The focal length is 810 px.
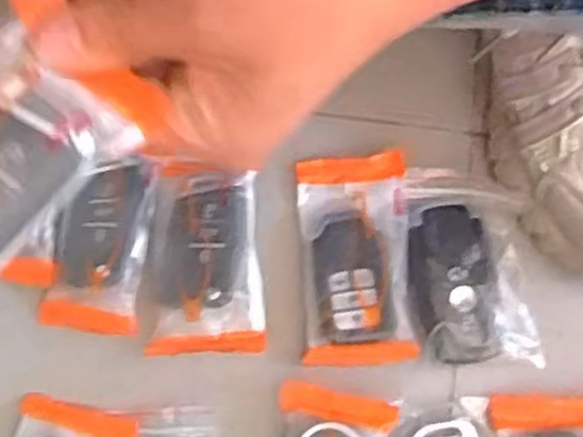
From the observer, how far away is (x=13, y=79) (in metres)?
0.219

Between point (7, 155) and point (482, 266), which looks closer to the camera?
point (7, 155)

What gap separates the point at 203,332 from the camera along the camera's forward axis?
377 millimetres

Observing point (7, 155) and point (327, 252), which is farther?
point (327, 252)

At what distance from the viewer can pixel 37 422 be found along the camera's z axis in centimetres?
37.1

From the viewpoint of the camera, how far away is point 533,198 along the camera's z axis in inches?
15.08

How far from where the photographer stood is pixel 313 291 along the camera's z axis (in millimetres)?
389

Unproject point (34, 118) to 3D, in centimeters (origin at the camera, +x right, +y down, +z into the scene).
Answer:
(-6.8, -2.7, 21.5)

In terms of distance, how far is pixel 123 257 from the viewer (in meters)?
0.375

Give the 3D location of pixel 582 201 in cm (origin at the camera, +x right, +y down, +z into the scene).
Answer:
(13.0, -0.8, 36.0)

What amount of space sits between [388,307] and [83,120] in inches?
7.85

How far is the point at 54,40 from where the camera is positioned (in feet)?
0.737

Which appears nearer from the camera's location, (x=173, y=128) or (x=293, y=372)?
(x=173, y=128)

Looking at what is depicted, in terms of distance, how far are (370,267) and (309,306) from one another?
0.035 metres

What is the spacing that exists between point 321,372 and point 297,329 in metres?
0.023

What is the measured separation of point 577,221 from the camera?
1.215 ft

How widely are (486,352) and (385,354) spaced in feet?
0.150

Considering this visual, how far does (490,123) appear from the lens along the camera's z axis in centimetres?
41.3

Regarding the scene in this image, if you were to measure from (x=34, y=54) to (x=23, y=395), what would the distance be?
209mm

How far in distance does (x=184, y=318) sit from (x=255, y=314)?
33mm

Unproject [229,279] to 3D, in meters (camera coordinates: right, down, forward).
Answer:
(-0.029, 0.028, 0.377)
